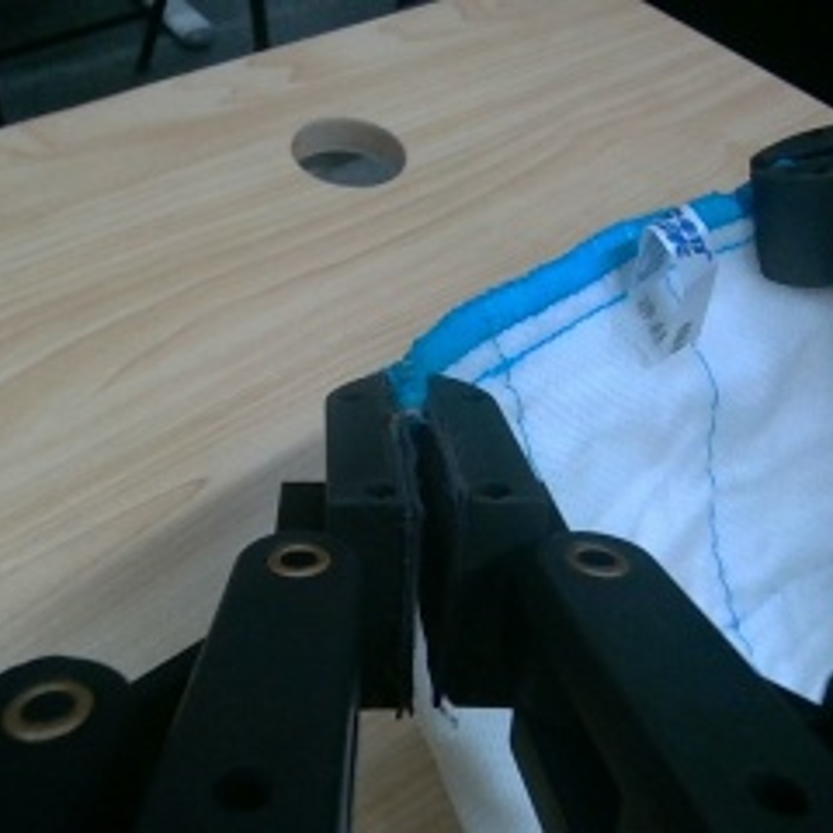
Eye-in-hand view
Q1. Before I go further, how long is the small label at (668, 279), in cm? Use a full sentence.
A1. The maximum extent of the small label at (668, 279) is roughly 2.3 centimetres.

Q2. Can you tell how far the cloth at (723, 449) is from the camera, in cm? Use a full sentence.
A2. Measured from the camera, the cloth at (723, 449) is 14.4 centimetres away.

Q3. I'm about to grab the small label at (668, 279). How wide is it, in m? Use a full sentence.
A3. The physical width of the small label at (668, 279) comes out to 0.012 metres.

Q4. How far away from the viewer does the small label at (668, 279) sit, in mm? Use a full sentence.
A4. The camera sees the small label at (668, 279) at a depth of 112 millimetres.

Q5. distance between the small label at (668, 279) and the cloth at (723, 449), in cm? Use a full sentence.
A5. The actual distance between the small label at (668, 279) and the cloth at (723, 449) is close to 4.8 centimetres.

